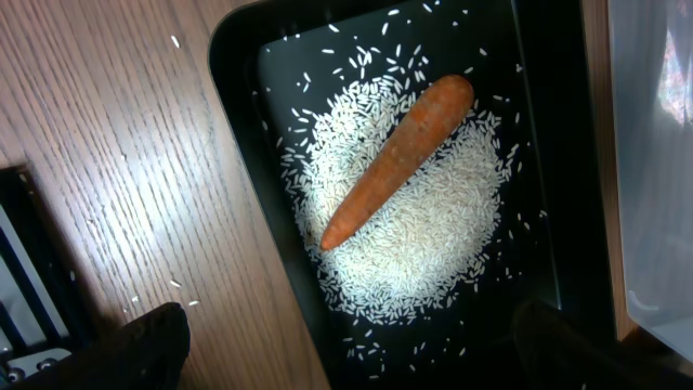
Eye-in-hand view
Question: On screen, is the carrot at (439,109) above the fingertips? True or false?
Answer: True.

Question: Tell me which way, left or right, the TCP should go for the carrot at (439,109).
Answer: right

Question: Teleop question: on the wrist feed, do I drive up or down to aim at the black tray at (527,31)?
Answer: up

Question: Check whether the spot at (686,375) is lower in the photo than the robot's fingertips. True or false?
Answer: True.

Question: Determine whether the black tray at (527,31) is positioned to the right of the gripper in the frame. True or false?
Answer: True.

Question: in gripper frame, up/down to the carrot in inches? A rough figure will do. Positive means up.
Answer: +1

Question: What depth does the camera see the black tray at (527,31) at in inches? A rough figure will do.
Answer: 8

